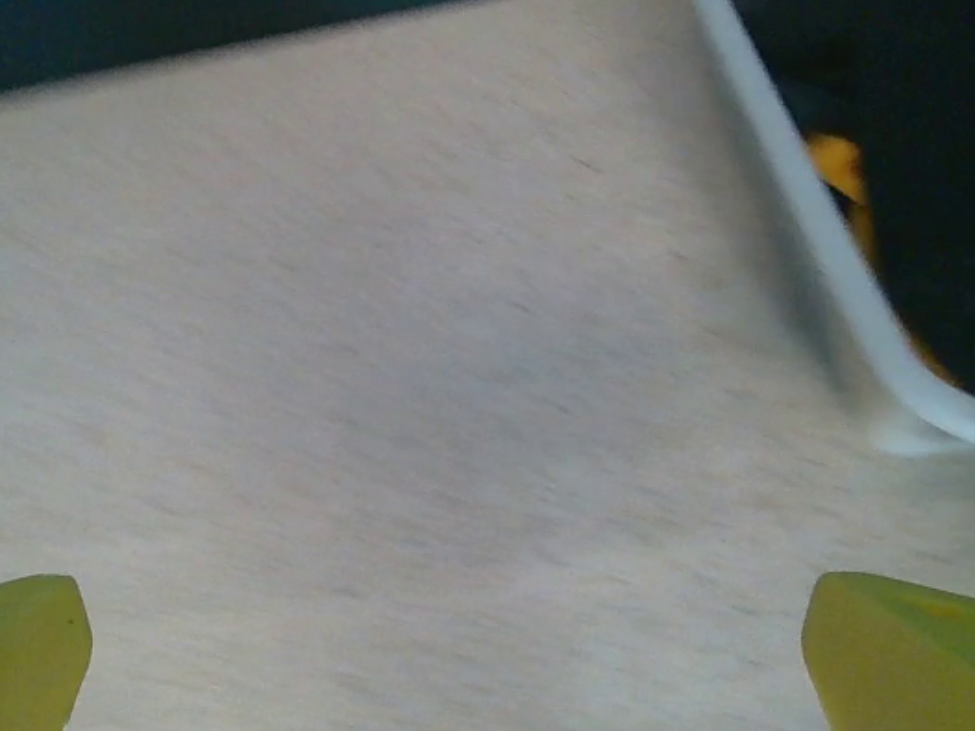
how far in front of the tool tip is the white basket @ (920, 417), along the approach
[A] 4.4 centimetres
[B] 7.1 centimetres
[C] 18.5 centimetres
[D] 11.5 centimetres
[D] 11.5 centimetres
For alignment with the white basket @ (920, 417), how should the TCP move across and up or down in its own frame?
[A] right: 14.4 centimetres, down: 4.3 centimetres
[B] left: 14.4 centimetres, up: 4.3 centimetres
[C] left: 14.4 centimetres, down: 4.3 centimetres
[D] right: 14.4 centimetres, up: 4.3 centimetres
[A] right: 14.4 centimetres, down: 4.3 centimetres
